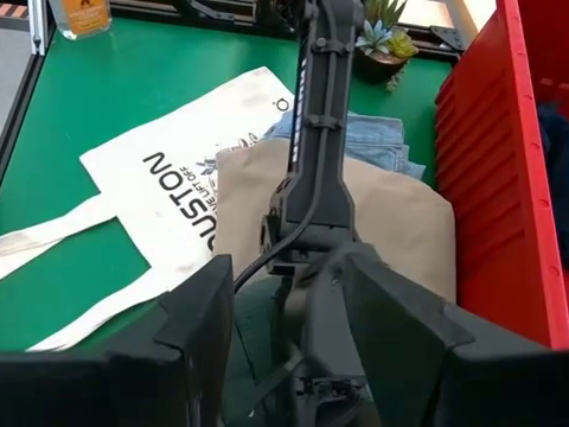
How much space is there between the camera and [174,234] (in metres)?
0.481

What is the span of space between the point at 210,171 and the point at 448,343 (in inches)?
19.60

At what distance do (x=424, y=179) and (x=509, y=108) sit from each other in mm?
197

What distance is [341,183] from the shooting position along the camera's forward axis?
318 millimetres

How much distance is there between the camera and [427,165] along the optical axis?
0.635 metres

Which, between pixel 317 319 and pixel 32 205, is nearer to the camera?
pixel 317 319

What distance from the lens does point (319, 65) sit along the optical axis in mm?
315

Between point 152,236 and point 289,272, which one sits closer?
point 289,272

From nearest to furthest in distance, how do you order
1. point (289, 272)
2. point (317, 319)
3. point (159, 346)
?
point (159, 346) < point (317, 319) < point (289, 272)

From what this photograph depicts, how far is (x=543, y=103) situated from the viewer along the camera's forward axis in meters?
0.686

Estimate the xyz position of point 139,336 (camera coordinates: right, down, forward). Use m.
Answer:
(-0.023, 0.020, 0.060)

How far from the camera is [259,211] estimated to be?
0.454 metres

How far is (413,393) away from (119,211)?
466 mm

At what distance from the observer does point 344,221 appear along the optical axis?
312 millimetres

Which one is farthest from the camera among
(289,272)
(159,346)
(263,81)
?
(263,81)

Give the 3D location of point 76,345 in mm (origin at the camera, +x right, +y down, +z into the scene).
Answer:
(-227, 144, 398)

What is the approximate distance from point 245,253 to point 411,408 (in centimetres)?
36.2

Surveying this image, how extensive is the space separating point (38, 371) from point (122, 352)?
0.023 meters

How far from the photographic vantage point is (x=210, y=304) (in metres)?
0.073

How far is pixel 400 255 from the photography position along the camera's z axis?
455 millimetres

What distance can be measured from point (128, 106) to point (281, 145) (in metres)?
0.246

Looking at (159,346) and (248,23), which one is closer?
(159,346)

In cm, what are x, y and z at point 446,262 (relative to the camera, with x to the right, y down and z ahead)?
(18.4, 5.7, 45.9)
